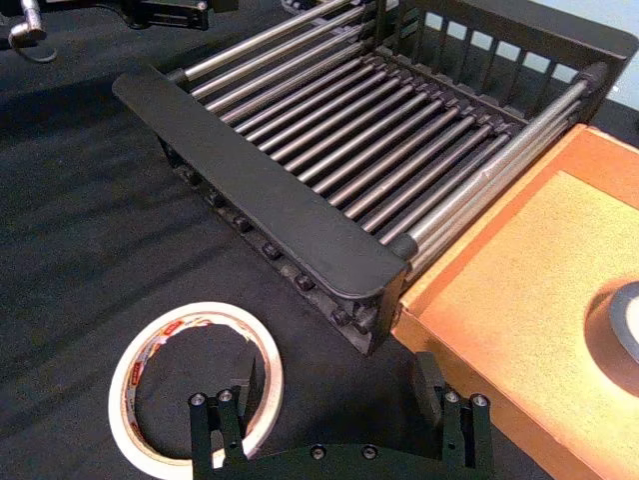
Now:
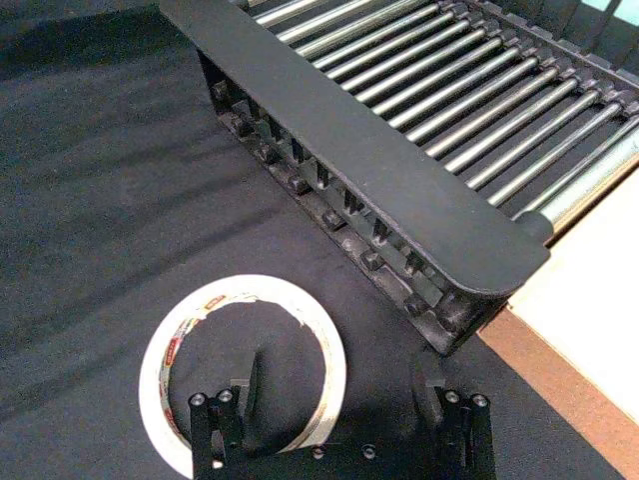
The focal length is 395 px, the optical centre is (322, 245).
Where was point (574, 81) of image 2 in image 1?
[472, 118]
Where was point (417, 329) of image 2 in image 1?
[344, 335]
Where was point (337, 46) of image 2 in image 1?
[274, 100]
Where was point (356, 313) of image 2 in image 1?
[294, 327]
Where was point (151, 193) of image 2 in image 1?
[115, 240]
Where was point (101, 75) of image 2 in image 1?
[68, 138]
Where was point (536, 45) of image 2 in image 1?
[442, 89]
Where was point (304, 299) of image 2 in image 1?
[248, 319]
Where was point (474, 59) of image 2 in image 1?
[390, 105]
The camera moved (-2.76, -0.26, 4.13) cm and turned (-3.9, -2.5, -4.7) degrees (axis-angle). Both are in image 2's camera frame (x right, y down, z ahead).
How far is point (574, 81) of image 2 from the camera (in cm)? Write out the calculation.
In image 1: (472, 118)
Lens distortion: small
With the camera's turn undone = (472, 118) rotated by (3.9, 2.5, 4.7) degrees = (507, 99)
Parallax in x = 507 - 574 = -67 px
Pixels from centre = 507 - 322 = 185 px
Depth = (focal length * move right - pixels from centre * move ahead) / parallax = (395 * (-2.76) - 185 * 4.13) / (-67) = (-1090.2 - 764.05) / (-67) = -1854.25 / (-67) = 27.7 cm
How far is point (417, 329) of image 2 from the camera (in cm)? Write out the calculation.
In image 1: (344, 335)
Lens distortion: small
With the camera's turn undone = (344, 335) rotated by (3.9, 2.5, 4.7) degrees = (355, 310)
Parallax in x = 355 - 417 = -62 px
Pixels from centre = 355 - 322 = 33 px
Depth = (focal length * move right - pixels from centre * move ahead) / parallax = (395 * (-2.76) - 33 * 4.13) / (-62) = (-1090.2 - 136.29) / (-62) = -1226.49 / (-62) = 19.8 cm
